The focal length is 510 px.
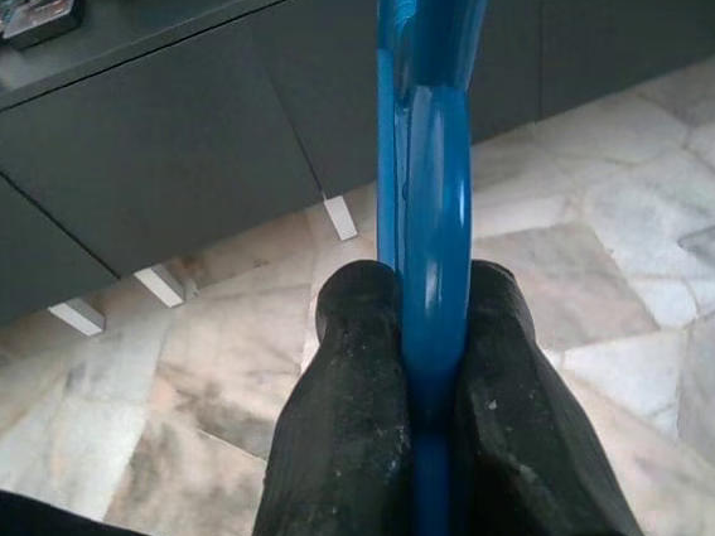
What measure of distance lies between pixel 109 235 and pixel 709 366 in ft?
3.089

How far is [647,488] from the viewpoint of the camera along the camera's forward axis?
0.660 meters

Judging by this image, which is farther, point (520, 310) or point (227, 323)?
point (227, 323)

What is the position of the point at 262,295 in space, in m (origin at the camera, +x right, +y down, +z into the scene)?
(-0.192, 0.056, 1.035)

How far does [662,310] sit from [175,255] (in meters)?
0.804

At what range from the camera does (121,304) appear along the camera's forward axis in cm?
113.1

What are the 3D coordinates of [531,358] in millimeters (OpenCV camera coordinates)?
(23, 12, 67)

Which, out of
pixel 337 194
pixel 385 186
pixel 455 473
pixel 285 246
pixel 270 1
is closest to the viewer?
pixel 455 473

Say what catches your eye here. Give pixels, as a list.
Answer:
- blue hanger (426, 180)

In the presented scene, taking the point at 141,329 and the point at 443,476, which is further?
the point at 141,329

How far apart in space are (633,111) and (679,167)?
0.170 metres

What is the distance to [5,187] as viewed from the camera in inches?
27.95

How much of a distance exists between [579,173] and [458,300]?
3.358 feet

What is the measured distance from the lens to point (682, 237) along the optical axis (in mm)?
849

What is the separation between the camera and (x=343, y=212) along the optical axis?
3.251 feet

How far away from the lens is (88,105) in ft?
2.073

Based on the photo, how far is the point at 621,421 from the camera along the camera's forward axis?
716 millimetres

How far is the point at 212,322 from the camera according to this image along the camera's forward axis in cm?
103.3
